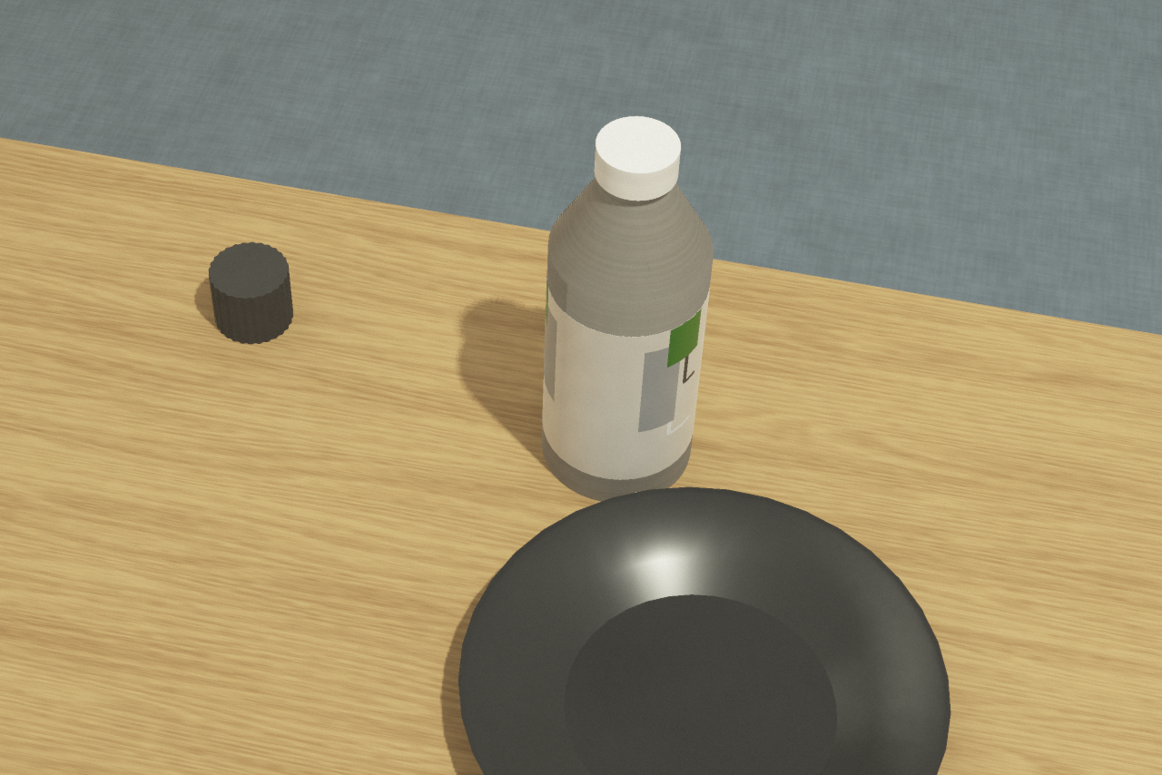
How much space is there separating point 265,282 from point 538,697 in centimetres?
22.4

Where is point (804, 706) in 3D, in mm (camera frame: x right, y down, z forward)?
(83, 118, 754)

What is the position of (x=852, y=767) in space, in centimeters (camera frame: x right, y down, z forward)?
(9.8, 13.6, 73.3)

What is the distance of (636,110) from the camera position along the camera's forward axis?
2.252 m

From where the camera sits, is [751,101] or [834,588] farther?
[751,101]

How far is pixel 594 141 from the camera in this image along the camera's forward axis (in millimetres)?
2215

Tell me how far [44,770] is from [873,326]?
0.393 meters

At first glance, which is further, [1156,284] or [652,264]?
[1156,284]

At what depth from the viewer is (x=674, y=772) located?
0.734 m

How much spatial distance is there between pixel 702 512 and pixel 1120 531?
0.171 meters

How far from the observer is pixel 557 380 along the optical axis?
785 millimetres

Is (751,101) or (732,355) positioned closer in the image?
(732,355)

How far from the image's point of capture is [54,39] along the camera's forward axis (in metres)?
2.298

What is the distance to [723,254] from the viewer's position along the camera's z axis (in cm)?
210.6

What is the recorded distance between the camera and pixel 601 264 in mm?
732

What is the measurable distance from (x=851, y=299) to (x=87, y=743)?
37.8cm

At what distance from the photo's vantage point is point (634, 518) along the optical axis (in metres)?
0.792
